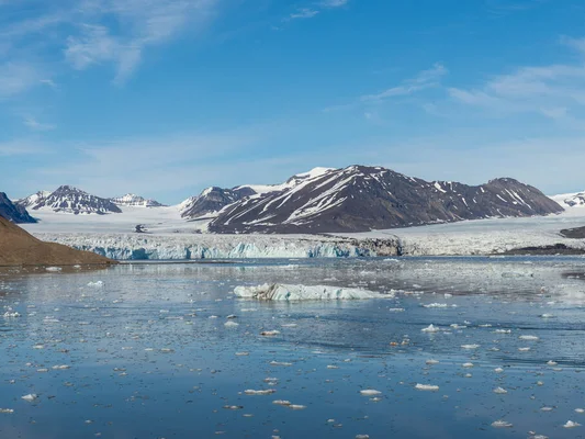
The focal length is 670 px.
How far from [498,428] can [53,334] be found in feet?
42.0

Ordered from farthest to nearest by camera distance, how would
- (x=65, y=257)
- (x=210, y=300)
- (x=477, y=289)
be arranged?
(x=65, y=257) > (x=477, y=289) > (x=210, y=300)

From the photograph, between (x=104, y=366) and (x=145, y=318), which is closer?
(x=104, y=366)

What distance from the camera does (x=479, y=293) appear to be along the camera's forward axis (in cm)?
3103

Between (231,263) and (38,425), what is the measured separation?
63.6 meters

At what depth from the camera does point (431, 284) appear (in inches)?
1473

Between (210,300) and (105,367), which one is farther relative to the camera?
(210,300)

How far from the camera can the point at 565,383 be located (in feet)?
39.1

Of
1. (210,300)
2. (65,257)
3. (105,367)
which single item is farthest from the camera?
(65,257)

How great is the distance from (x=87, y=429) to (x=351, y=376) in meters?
5.14

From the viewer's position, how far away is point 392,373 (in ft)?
42.2

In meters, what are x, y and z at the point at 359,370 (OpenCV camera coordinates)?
(1.33, 3.00, 13.20)

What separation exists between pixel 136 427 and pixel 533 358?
28.9 ft

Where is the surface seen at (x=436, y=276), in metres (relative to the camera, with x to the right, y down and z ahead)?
(10.08, 3.96, 46.60)

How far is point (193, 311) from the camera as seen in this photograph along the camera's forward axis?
24.0 meters

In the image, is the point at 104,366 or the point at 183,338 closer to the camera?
the point at 104,366

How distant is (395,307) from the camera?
24350mm

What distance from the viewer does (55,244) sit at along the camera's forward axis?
70688mm

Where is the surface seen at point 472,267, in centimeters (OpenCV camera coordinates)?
(1653, 439, 6105)

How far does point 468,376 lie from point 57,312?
52.4ft

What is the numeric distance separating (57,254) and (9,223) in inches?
318

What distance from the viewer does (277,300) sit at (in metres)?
27.9

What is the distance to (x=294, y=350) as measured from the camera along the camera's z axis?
15.4 m
